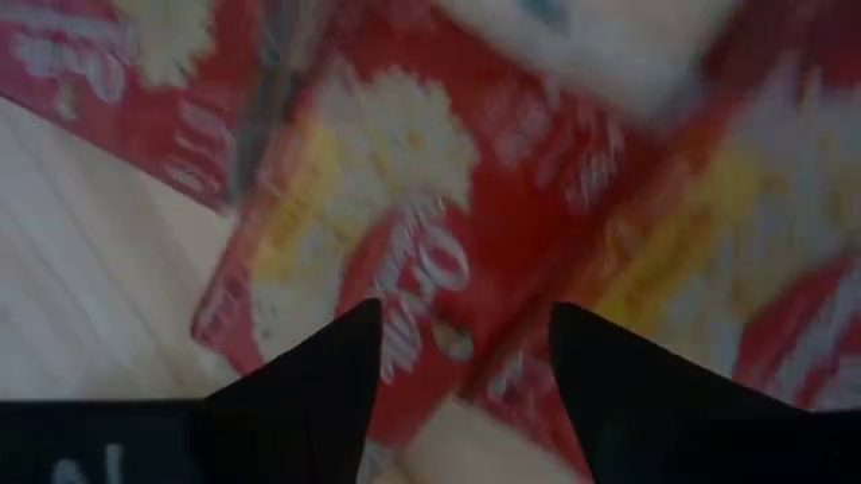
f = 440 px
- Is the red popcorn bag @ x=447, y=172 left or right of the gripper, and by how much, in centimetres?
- 0.6 cm to the left
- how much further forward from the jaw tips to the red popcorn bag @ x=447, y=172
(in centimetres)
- 3.3 cm
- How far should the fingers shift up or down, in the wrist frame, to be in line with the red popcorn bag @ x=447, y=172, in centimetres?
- 3.2 cm up
